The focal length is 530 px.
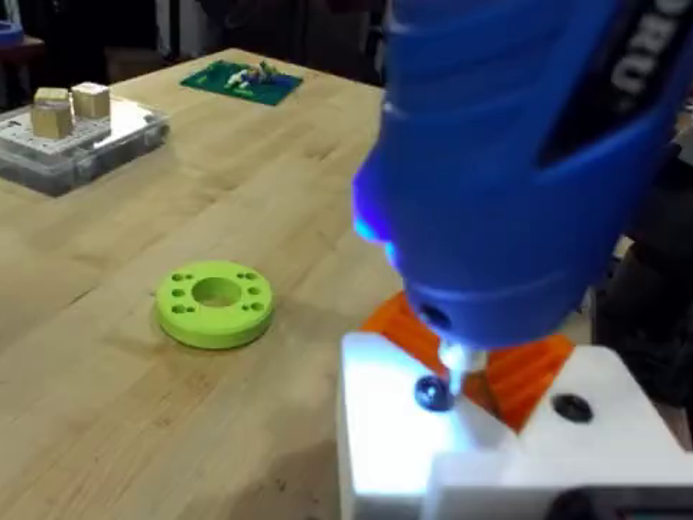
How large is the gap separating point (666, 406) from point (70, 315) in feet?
1.48

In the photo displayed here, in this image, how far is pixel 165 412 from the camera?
326 millimetres

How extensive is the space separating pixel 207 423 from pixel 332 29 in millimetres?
1722

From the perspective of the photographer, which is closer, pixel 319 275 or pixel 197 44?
pixel 319 275

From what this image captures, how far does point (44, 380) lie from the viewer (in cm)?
32.8

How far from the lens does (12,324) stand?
14.27 inches

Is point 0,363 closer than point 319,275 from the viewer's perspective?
Yes

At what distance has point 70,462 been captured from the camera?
287 millimetres

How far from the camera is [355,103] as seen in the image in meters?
0.90

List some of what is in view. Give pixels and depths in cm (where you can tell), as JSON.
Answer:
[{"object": "small screw", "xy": [433, 390]}, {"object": "lime-green disc", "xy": [214, 301], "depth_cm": 41.3}, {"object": "screwdriver", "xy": [511, 159]}]

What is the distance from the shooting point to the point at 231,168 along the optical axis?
62.2 centimetres

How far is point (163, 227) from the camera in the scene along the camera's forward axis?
0.49m

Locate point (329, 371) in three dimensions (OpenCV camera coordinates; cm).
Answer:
(-1.2, 8.1, 37.9)

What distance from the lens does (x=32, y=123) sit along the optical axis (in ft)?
1.71

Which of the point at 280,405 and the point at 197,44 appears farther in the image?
the point at 197,44

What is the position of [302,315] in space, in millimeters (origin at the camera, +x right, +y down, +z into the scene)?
(-36, 45, 425)

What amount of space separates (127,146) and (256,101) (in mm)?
290

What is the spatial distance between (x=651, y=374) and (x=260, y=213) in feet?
1.24
